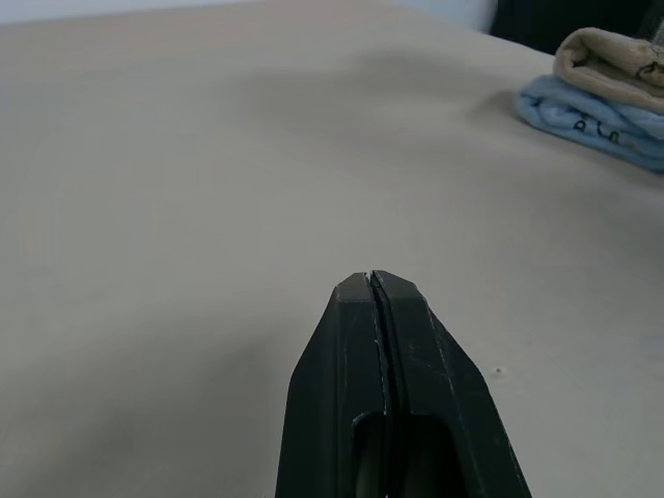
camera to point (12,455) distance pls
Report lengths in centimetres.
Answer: roughly 13.1 centimetres
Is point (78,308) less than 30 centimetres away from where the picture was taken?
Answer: yes
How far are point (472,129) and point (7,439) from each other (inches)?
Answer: roughly 14.8 inches
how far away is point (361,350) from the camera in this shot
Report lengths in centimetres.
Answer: roughly 6.7 centimetres
